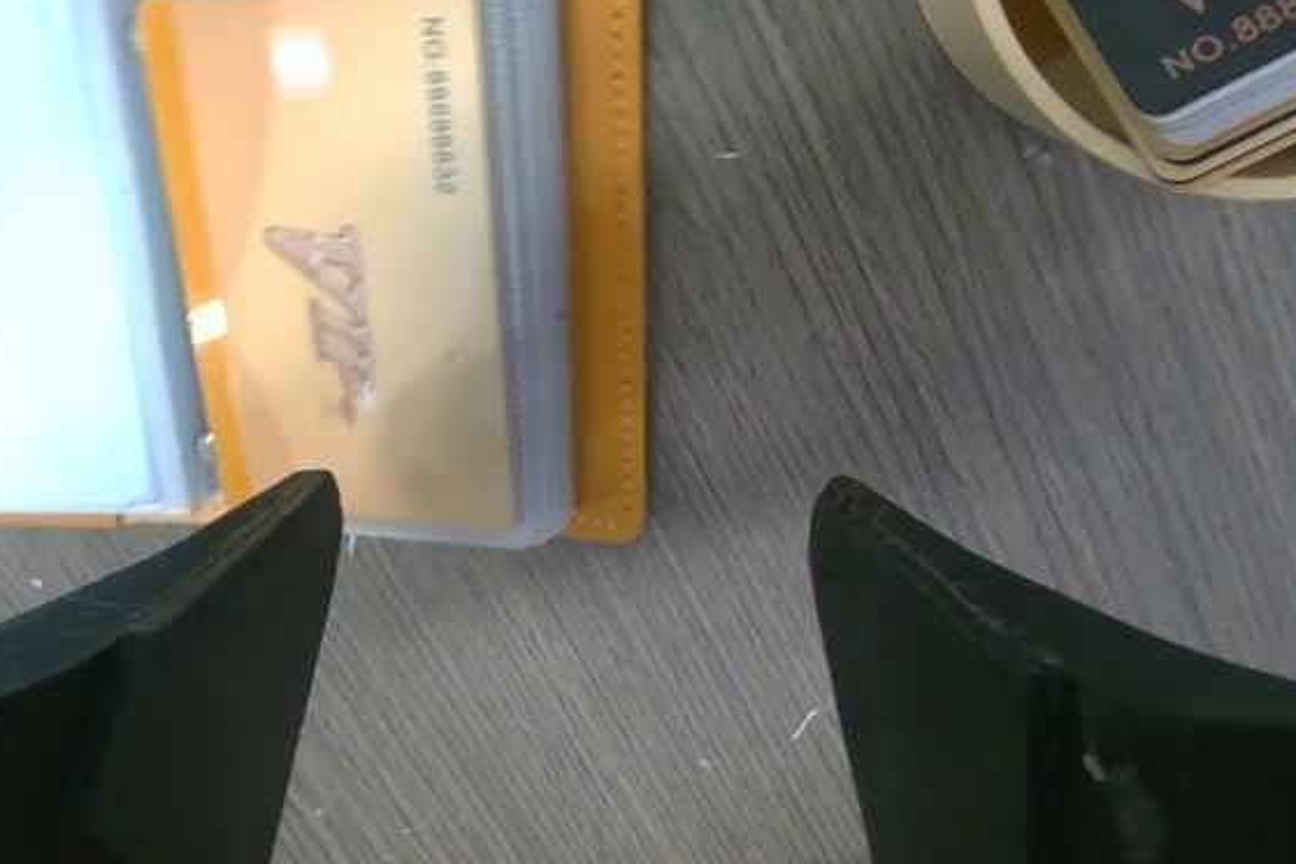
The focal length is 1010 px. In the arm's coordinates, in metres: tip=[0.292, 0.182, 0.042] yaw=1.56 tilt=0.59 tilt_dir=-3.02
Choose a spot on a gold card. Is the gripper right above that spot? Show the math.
Gold card: pixel (314, 82)
Going straight down, the gripper lands at: (580, 443)
Offset right in the picture ~ -0.038 m
Offset up in the picture ~ 0.059 m
Picture right, in the arm's axes = (cos(yaw), sin(yaw)) = (cos(1.56), sin(1.56)) = (0.011, 1.000)
Picture up, in the arm's axes = (-sin(yaw), cos(yaw)) = (-1.000, 0.011)
Move = offset right * picture right + offset up * picture up = -0.038 * (0.011, 1.000) + 0.059 * (-1.000, 0.011) = (-0.059, -0.037) m
Goal = tip + move = (0.292, 0.182) + (-0.059, -0.037) = (0.233, 0.145) m
Length of the move = sqrt((-0.059)**2 + (-0.037)**2) = 0.070 m
Lined up (within 0.02 m)? 0.070 >= 0.02, so no
